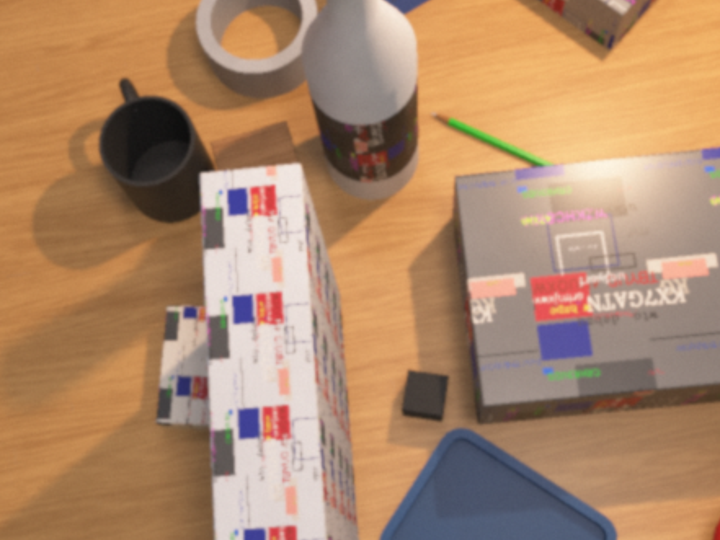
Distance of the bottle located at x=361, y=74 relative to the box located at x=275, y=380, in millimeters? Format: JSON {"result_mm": 225}
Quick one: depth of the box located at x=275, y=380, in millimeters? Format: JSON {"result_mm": 558}
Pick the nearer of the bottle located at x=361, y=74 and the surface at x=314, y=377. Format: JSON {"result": "surface at x=314, y=377"}
